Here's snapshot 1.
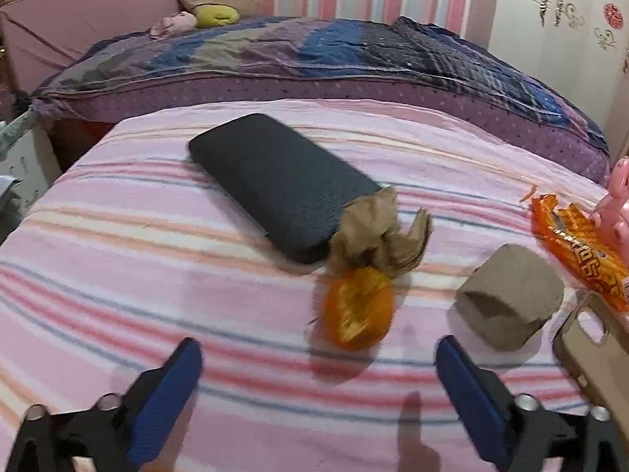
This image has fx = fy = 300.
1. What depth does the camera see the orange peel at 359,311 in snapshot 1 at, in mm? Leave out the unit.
122
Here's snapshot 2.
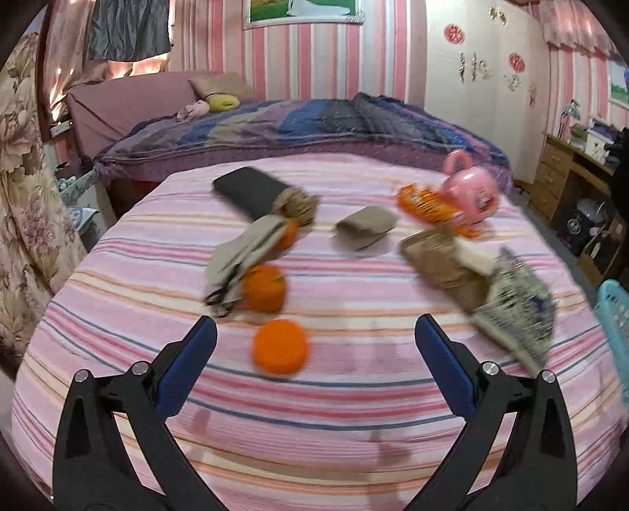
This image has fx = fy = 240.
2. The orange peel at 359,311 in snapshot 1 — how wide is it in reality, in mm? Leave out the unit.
33
